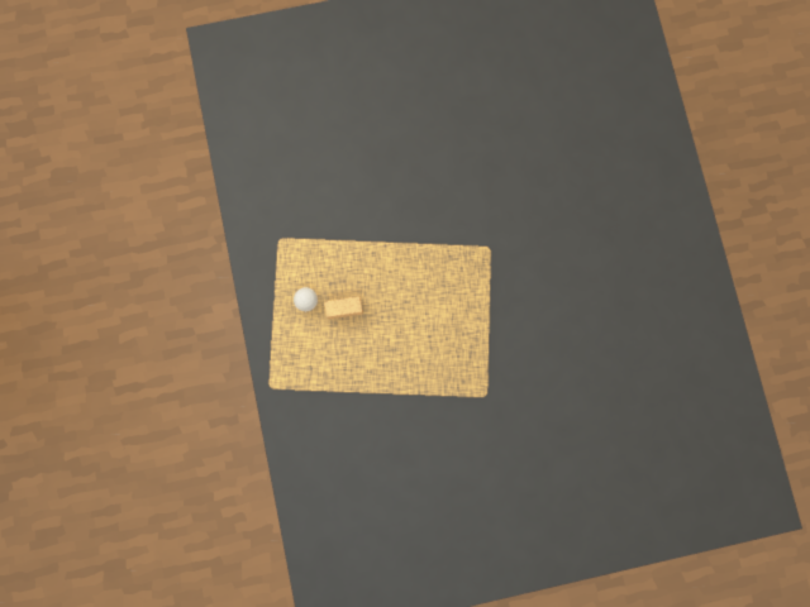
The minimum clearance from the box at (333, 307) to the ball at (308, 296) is 0.5 in.
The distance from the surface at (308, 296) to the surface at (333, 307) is 1.8 in.
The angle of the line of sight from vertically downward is 7°.
